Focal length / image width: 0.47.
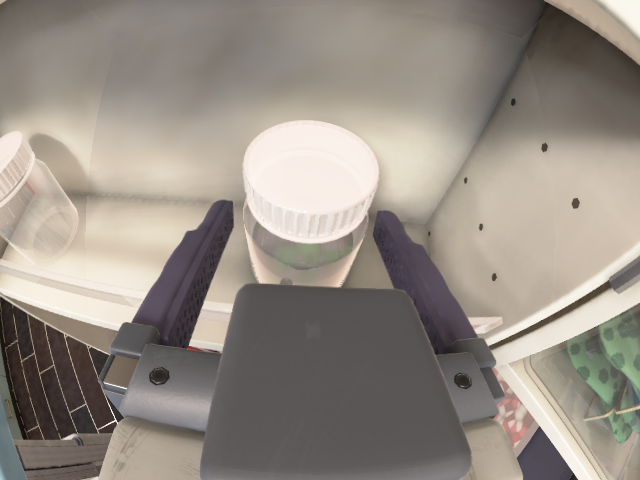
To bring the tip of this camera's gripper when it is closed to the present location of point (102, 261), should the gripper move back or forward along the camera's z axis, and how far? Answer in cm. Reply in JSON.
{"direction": "forward", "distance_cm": 2.1}

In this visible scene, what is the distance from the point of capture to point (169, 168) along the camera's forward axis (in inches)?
7.72

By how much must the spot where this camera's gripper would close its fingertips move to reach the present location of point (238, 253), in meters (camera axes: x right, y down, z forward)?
(-0.050, 0.022, 0.039)

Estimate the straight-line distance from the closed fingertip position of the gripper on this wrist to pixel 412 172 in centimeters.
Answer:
8.3

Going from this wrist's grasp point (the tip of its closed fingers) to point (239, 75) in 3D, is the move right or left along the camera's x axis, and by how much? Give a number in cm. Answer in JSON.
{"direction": "left", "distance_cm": 3.4}

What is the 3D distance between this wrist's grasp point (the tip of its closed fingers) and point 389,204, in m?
0.08

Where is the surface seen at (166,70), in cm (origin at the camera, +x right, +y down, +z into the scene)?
(-8.4, -9.3, 13.1)

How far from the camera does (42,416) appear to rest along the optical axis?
98.3 cm

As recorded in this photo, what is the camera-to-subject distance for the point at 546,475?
0.24 metres

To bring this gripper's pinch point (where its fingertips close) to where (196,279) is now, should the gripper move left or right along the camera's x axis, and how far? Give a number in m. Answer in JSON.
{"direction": "left", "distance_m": 0.036}

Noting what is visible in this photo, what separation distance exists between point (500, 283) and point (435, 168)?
9.1cm

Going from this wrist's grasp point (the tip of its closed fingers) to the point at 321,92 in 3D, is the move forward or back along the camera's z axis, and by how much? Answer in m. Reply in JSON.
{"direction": "back", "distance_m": 0.021}

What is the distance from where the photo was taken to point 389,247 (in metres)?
0.14

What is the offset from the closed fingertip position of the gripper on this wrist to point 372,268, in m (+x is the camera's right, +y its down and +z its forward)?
(0.046, 0.033, 0.045)

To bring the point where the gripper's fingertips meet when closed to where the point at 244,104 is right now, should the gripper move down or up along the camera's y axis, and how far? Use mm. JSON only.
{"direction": "up", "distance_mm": 64}

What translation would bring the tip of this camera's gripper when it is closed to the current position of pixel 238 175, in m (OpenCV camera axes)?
(-0.049, -0.033, 0.035)

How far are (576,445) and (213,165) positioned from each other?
1.079 ft

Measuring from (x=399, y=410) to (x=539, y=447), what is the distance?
0.46 m

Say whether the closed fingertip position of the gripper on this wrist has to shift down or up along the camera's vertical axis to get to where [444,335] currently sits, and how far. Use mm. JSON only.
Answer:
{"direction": "down", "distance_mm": 43}

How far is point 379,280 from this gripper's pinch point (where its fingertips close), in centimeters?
7.7
